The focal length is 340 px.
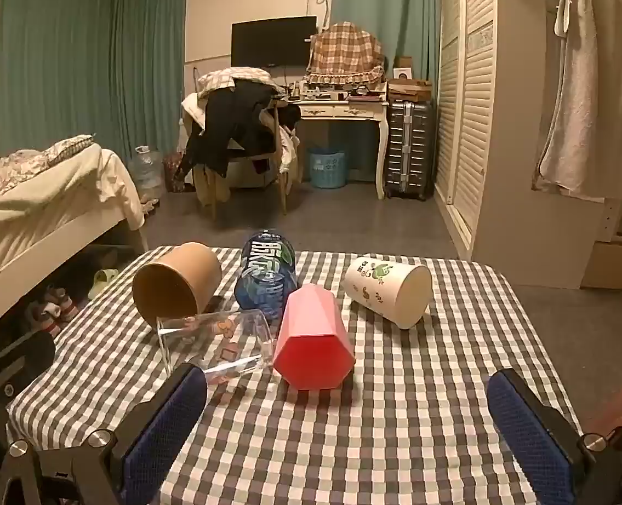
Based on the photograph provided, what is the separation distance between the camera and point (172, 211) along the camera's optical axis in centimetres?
236.7

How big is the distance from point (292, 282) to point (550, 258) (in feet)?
4.51

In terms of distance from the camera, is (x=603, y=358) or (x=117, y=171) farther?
(x=117, y=171)

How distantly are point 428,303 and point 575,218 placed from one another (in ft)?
4.12

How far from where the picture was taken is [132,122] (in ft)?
10.36

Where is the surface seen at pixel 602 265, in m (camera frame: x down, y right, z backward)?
(0.044, 1.406, -1.189)

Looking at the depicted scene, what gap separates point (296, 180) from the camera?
8.851 feet

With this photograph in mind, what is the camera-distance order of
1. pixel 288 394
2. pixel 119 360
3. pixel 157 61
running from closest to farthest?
pixel 288 394 → pixel 119 360 → pixel 157 61

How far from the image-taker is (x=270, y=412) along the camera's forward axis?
26.1 centimetres

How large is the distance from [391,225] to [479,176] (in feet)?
2.31

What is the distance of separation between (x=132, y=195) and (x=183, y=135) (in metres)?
1.43

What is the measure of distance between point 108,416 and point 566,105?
151.9 cm

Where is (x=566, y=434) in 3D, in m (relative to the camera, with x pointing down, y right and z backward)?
(0.045, 0.062, -0.056)

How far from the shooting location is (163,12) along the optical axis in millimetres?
2567

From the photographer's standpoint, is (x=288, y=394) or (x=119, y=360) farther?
(x=119, y=360)

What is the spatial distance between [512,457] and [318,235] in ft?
5.65

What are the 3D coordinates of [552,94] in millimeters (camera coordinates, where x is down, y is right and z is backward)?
(-629, 896, -942)

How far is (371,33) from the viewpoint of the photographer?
7.515 ft

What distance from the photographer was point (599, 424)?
350mm

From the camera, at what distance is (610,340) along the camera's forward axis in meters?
0.94

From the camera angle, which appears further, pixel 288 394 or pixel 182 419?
pixel 288 394

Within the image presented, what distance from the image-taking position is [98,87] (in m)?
2.77

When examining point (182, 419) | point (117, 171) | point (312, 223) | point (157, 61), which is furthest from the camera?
point (157, 61)
